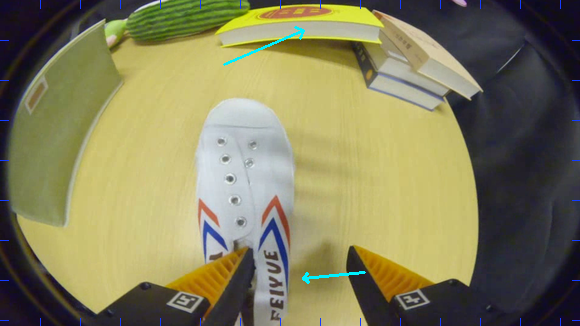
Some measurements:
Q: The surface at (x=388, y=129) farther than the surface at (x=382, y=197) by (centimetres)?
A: ~5.8 centimetres
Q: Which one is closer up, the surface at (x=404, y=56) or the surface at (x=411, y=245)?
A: the surface at (x=411, y=245)
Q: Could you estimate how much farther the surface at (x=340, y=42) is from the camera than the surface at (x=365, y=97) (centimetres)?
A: ~9.3 centimetres
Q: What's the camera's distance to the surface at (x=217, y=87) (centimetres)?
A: ~23.6 centimetres
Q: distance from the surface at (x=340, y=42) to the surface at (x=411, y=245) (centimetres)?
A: ~50.1 centimetres
